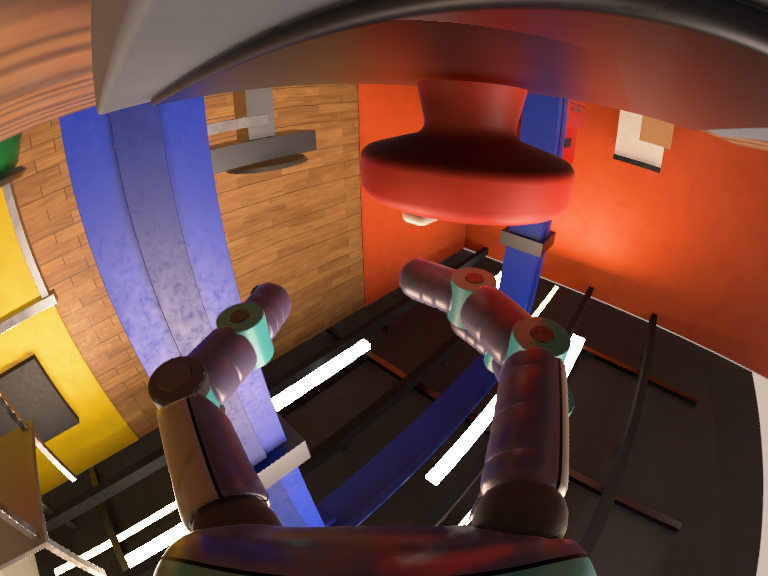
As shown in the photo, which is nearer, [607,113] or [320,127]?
[320,127]

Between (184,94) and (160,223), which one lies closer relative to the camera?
(184,94)

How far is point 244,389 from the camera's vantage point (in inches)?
43.31

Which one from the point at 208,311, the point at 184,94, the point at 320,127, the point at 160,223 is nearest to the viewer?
the point at 184,94

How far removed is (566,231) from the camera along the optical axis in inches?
242.42

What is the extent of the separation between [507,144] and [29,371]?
425.7 centimetres

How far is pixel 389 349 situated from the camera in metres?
5.33

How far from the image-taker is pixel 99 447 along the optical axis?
116.22 inches

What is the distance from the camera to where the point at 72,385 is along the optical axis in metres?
2.58

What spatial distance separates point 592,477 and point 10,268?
663.8 centimetres

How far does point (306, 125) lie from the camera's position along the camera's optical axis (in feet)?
12.67

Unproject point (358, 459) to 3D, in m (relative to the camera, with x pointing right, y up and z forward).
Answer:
(-0.299, -2.013, 3.662)

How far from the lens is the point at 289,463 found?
4.412 ft

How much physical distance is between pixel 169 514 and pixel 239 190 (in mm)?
3874

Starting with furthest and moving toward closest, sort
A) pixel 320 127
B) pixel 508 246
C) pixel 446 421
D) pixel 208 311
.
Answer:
pixel 320 127 > pixel 508 246 > pixel 446 421 > pixel 208 311

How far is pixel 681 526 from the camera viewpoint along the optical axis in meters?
2.24

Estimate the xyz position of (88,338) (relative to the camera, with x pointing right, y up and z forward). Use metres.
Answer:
(-3.160, -0.540, 2.667)

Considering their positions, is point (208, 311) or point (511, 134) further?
point (208, 311)

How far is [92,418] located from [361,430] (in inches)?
132.66

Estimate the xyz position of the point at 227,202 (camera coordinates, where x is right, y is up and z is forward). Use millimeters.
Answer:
(-1767, 965, 3503)

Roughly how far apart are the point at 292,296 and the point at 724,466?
7026 millimetres

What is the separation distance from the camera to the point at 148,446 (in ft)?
11.48

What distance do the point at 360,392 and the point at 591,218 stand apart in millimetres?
5265
